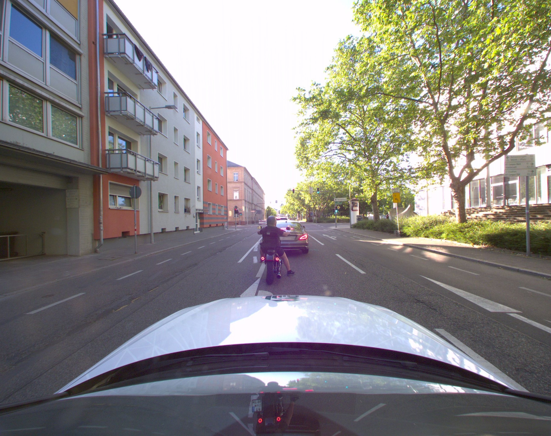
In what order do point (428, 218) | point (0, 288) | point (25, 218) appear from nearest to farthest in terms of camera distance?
point (0, 288) → point (25, 218) → point (428, 218)

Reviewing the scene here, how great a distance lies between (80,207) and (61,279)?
448 centimetres

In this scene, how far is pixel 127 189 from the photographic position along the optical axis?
11.8 m

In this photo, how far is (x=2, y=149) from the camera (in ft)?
19.3

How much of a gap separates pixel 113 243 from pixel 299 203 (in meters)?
62.1

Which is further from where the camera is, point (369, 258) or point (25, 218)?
point (25, 218)

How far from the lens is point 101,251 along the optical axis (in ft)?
32.4

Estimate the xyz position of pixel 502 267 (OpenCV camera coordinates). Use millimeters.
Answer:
(6830, 1522, 6308)

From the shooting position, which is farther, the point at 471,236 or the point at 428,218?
the point at 428,218

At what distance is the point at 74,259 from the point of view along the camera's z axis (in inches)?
326

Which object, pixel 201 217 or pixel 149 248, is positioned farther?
pixel 201 217

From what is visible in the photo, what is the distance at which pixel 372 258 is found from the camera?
24.7ft

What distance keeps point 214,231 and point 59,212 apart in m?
15.6

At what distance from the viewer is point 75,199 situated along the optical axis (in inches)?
350

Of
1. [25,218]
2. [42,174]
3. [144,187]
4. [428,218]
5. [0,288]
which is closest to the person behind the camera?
[0,288]

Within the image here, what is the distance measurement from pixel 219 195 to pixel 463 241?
25325 mm

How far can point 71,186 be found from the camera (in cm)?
891

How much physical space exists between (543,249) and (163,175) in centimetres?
1947

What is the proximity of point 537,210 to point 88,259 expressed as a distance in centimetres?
2525

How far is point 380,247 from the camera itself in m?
10.5

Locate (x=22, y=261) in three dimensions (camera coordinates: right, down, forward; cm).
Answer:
(-952, 164, 765)

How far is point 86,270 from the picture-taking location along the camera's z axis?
6.83 m

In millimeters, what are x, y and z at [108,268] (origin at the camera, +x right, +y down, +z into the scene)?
(-6069, 1795, 7317)
